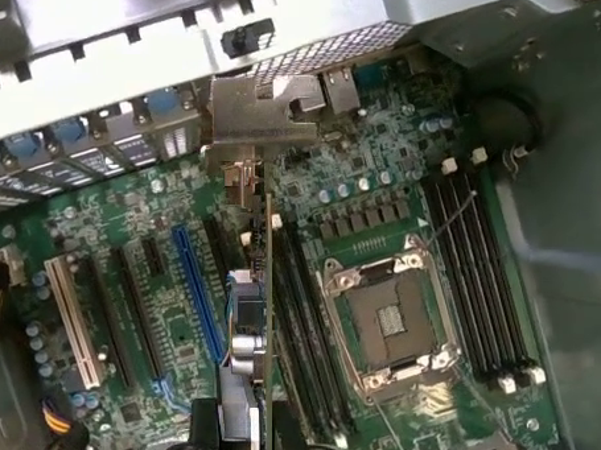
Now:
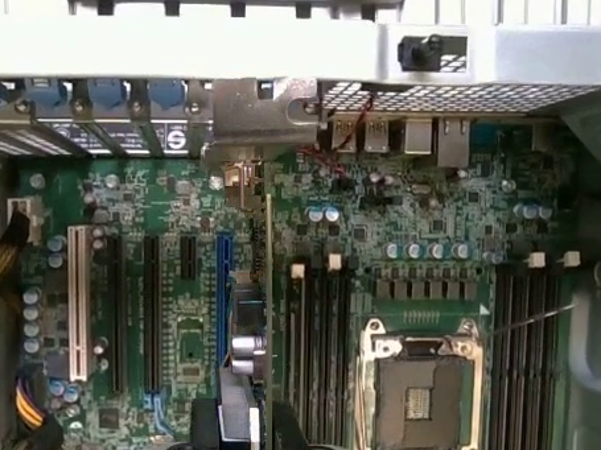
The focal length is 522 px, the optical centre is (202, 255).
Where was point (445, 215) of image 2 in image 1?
[362, 151]
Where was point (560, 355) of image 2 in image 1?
[501, 241]
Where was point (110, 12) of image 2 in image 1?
[27, 71]
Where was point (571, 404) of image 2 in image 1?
[524, 280]
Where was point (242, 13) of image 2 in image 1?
[137, 36]
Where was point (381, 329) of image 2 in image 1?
[337, 266]
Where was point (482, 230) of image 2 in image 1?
[398, 154]
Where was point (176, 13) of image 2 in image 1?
[82, 55]
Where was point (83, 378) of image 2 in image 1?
[97, 384]
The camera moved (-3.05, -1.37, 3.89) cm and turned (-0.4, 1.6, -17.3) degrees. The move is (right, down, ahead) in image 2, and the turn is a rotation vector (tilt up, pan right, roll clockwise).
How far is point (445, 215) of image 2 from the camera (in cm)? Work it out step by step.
In image 1: (362, 151)
Lens distortion: small
With the camera's turn undone = (362, 151) rotated by (0.4, -1.6, 17.3) degrees = (371, 198)
Shift in x = 371 - 445 = -74 px
Pixels from centre = 371 - 202 = 169 px
Depth = (focal length · move right - pixels from centre · move ahead) / shift = (522 · (-3.05) - 169 · 3.89) / (-74) = (-1592.1 - 657.41) / (-74) = -2249.51 / (-74) = 30.4 cm
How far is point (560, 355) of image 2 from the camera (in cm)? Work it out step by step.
In image 1: (501, 241)
Lens distortion: small
With the camera's turn undone = (501, 241) rotated by (0.4, -1.6, 17.3) degrees = (473, 324)
Shift in x = 473 - 560 = -87 px
Pixels from centre = 473 - 202 = 271 px
Depth = (focal length · move right - pixels from centre · move ahead) / shift = (522 · (-3.05) - 271 · 3.89) / (-87) = (-1592.1 - 1054.19) / (-87) = -2646.29 / (-87) = 30.4 cm
